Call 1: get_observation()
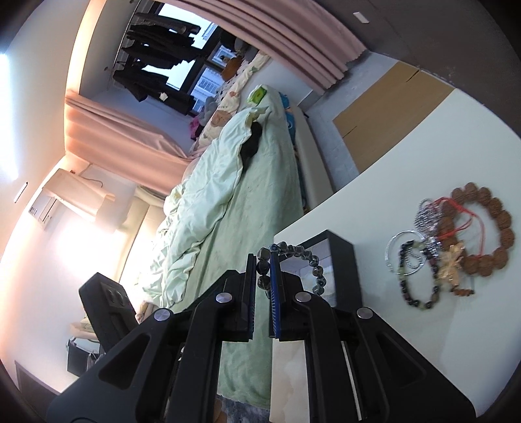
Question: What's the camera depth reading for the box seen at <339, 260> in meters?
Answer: Roughly 0.20 m.

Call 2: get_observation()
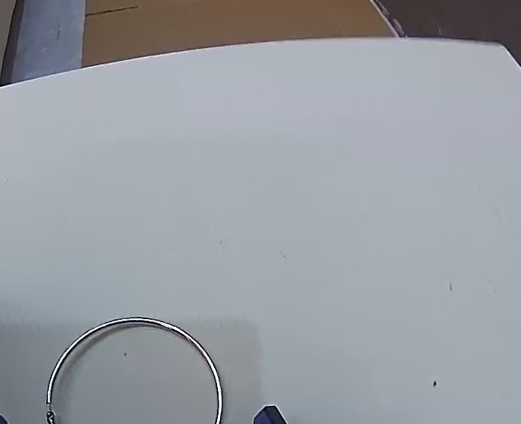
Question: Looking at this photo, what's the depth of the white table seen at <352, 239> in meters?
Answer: It's about 0.16 m away.

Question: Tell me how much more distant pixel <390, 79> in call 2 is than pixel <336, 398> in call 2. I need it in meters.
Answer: 0.07 m.

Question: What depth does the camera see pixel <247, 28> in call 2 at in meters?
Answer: Approximately 0.95 m.

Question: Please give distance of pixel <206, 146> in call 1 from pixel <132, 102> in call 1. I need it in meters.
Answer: Roughly 1.42 m.

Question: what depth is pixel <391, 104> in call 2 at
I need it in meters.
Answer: 0.19 m, roughly.

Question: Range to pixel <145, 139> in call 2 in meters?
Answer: The camera is 0.17 m from pixel <145, 139> in call 2.

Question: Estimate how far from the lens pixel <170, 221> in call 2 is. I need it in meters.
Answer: About 0.15 m.

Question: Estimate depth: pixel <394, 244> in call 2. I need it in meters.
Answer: About 0.16 m from the camera.

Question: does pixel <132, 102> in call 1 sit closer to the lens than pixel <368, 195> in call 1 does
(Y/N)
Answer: N

